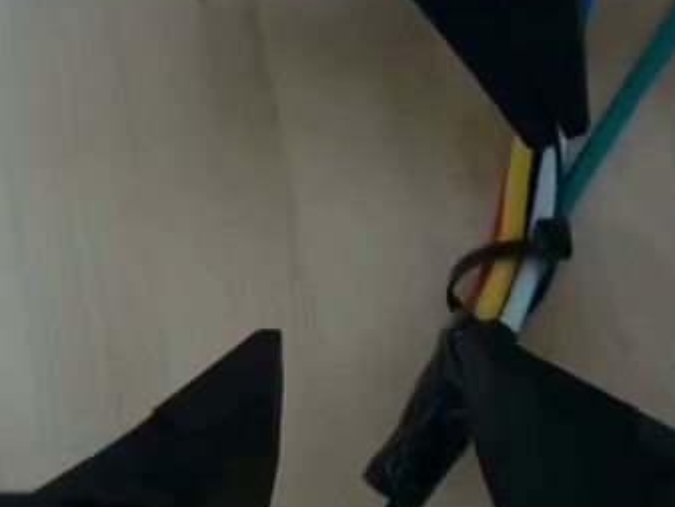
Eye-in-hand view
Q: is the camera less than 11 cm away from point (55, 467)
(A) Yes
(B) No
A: B
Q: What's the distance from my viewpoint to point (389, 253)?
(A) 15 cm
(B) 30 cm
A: A
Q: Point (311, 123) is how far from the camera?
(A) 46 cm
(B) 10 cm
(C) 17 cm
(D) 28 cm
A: C
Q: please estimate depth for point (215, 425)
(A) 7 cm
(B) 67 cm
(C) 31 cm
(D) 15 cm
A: A
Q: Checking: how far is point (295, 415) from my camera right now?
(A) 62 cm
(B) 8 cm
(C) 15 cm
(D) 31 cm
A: C
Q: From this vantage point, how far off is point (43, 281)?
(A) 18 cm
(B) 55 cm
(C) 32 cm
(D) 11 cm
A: A
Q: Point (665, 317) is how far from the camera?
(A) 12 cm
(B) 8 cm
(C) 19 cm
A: A
